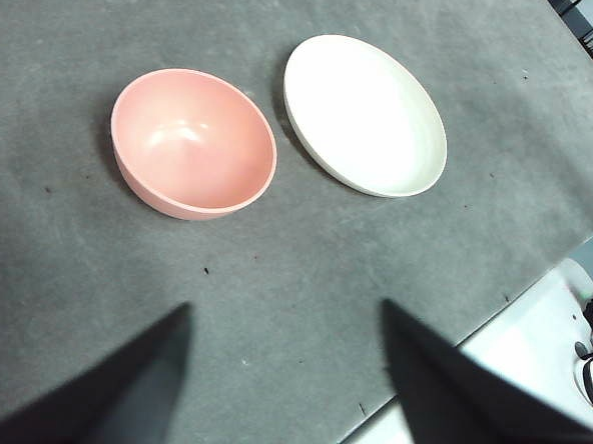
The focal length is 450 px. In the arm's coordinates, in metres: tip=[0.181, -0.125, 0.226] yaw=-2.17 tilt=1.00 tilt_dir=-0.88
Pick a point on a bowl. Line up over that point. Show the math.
Bowl: at (193, 143)
Spot straight below the gripper: (159, 423)
Offset right in the picture ≈ -0.006 m (as if seen from straight overhead; perspective puts the point's pixel right of the landing spot)
Offset up in the picture ≈ 0.209 m
Picture right, in the arm's axes = (cos(yaw), sin(yaw)) = (cos(-2.17), sin(-2.17)) = (-0.564, -0.826)
Picture up, in the arm's axes = (-sin(yaw), cos(yaw)) = (0.826, -0.564)
Move = offset right × picture right + offset up × picture up = -0.006 × (-0.564, -0.826) + 0.209 × (0.826, -0.564) = (0.176, -0.113) m
Target = tip + move = (0.181, -0.125) + (0.176, -0.113) = (0.357, -0.238) m
Distance to move = √(0.176² + (-0.113)²) = 0.209 m
Lined up before the move (within 0.02 m)? 0.209 ≥ 0.02, so no
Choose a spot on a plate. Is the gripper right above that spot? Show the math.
Plate: at (365, 112)
Spot straight below the gripper: (159, 423)
Offset right in the picture ≈ 0.176 m
Offset up in the picture ≈ 0.320 m
Picture right, in the arm's axes = (cos(yaw), sin(yaw)) = (cos(-2.17), sin(-2.17)) = (-0.564, -0.826)
Picture up, in the arm's axes = (-sin(yaw), cos(yaw)) = (0.826, -0.564)
Move = offset right × picture right + offset up × picture up = 0.176 × (-0.564, -0.826) + 0.320 × (0.826, -0.564) = (0.165, -0.326) m
Target = tip + move = (0.181, -0.125) + (0.165, -0.326) = (0.346, -0.451) m
Distance to move = √(0.165² + (-0.326)²) = 0.365 m
Lined up (within 0.02 m)? 0.365 ≥ 0.02, so no
